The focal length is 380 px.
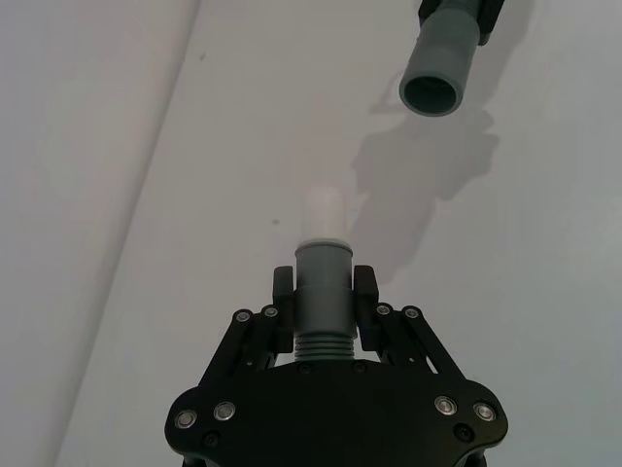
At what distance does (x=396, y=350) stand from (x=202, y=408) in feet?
0.201

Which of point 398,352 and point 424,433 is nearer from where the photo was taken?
point 424,433

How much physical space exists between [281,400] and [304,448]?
0.54 inches

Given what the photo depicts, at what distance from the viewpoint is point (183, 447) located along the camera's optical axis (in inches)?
3.37

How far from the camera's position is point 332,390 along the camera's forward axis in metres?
0.099

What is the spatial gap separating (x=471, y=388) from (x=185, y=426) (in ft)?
0.239

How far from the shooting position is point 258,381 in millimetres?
101

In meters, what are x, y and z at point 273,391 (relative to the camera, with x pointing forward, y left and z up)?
(0.099, 0.009, -0.040)

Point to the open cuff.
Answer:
(443, 69)

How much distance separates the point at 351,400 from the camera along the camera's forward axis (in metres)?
0.096

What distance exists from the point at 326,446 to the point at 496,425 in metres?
0.041

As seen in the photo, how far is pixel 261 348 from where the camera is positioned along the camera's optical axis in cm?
12.3

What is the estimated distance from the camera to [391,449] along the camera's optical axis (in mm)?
85

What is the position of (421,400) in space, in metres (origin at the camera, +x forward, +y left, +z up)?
(0.096, -0.028, -0.041)

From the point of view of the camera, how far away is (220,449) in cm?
8.5

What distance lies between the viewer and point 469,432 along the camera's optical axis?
9.0cm
